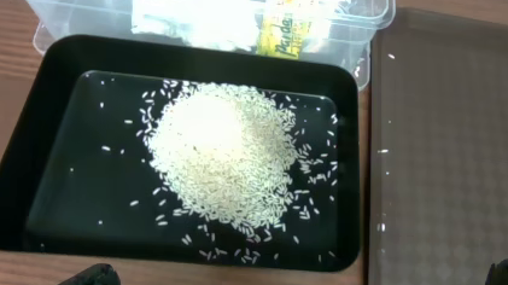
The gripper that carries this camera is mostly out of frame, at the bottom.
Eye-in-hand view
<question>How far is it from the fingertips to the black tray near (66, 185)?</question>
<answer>300 mm</answer>
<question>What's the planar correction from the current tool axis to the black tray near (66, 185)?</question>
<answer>left: 195 mm, then down: 100 mm</answer>
